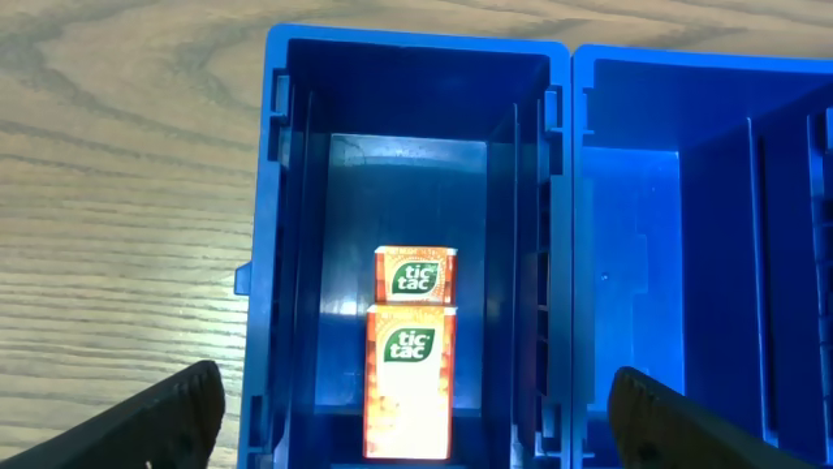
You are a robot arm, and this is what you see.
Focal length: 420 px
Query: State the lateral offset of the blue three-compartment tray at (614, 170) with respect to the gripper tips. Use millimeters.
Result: For the blue three-compartment tray at (614, 170): 96 millimeters to the right.
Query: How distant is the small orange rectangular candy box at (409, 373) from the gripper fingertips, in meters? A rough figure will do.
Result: 0.06 meters in a straight line.
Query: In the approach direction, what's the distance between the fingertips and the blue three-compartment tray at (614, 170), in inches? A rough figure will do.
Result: Approx. 6 inches.
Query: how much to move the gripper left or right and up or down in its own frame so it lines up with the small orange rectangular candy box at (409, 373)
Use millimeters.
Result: In the tool frame, pointing the fingers straight at the small orange rectangular candy box at (409, 373) calls for a shift of 3 millimeters to the left and 40 millimeters down.
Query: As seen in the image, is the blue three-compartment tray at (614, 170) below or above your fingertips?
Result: The blue three-compartment tray at (614, 170) appears above the fingertips in the image.
